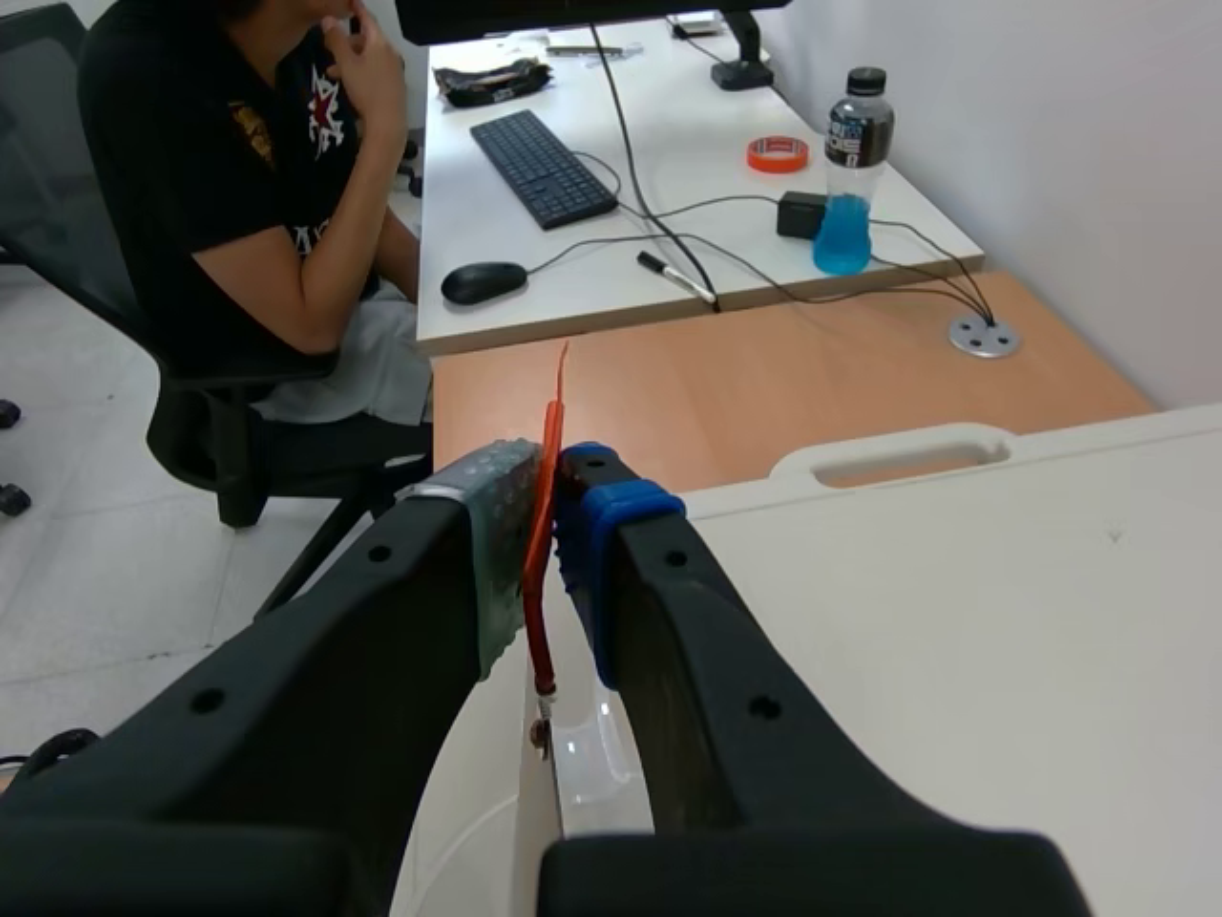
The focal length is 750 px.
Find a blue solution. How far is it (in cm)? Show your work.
Position in the image: (842, 243)
Edges: (842, 195), (842, 274)
Size in the image = 274 − 195 = 79 px
True size ≈ 9.0 cm
Depth = focal length × true size / size in the image = 750 × 9.0 / 79 = 85.4 cm
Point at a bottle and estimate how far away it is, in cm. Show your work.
Position in the image: (863, 115)
Edges: (835, 273), (871, 68)
Size in the image = √((871 − 835)² + (273 − 68)²) = 208 px
True size ≈ 22.5 cm
Depth = focal length × true size / size in the image = 750 × 22.5 / 208 = 81.1 cm
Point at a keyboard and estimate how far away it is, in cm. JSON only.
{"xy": [558, 190], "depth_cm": 107.6}
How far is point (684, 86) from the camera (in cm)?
137.8
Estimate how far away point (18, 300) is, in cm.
239.5
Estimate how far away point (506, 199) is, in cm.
110.0
